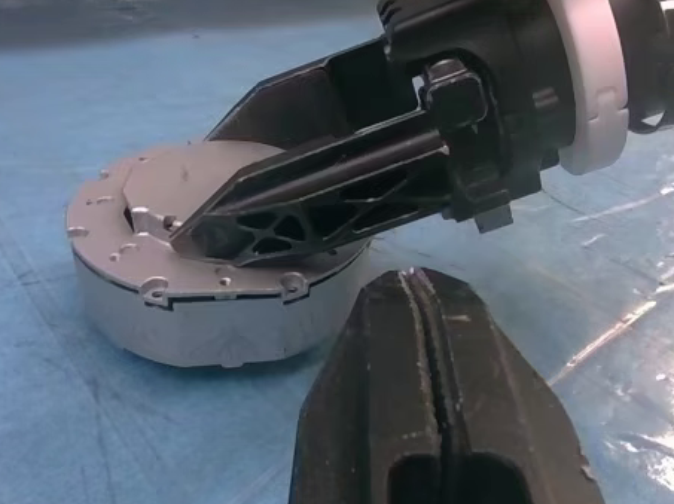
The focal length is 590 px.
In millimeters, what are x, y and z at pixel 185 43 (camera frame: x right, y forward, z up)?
(-124, 481, 170)

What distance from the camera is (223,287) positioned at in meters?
0.147

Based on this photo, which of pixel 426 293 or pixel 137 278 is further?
pixel 137 278

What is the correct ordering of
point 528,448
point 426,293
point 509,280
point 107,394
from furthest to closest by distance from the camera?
point 509,280 > point 107,394 > point 426,293 > point 528,448

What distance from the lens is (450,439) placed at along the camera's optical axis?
6.3 centimetres

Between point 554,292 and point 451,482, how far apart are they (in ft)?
0.597

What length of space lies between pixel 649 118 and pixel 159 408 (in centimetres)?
14.9

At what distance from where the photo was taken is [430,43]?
0.141 metres

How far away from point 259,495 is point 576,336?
12.6 cm

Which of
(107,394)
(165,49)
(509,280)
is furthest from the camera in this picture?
(165,49)

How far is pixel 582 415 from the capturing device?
0.576 feet

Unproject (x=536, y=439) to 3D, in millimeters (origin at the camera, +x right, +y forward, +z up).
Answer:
(22, 63, -20)

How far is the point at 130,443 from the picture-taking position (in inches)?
5.85

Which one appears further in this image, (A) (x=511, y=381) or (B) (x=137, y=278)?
(B) (x=137, y=278)

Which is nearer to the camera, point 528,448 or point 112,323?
point 528,448

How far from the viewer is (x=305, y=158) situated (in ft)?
0.452

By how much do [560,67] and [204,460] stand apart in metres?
0.130

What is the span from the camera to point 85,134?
30.8 centimetres

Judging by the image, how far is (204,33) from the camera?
0.514 meters

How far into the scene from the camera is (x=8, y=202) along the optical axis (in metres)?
0.243

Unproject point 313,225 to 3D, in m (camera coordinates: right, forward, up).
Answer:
(-0.006, 0.140, 0.006)

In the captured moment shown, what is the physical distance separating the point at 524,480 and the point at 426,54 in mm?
109
